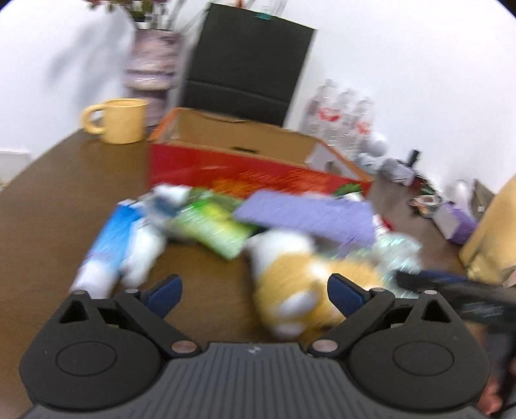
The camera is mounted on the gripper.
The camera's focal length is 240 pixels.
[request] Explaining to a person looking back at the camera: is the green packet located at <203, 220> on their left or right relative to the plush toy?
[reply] right
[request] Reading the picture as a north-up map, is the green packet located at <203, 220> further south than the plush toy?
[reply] no
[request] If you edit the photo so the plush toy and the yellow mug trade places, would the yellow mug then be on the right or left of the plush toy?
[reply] right
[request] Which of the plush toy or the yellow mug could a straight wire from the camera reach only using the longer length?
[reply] the yellow mug
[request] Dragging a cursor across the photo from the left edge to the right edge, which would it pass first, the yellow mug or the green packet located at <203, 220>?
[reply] the yellow mug
